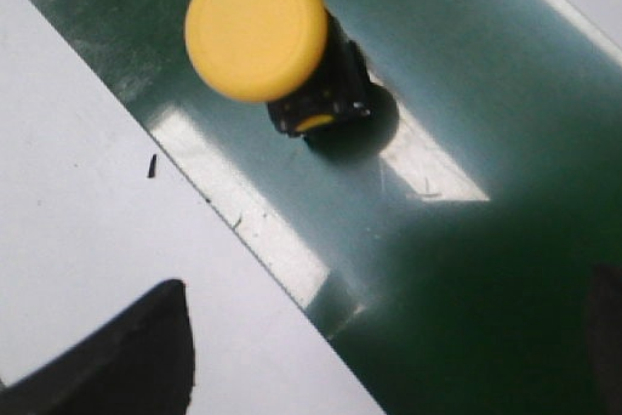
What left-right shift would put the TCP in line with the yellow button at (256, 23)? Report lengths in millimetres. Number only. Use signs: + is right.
-34

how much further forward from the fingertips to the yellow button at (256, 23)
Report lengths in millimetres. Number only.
47

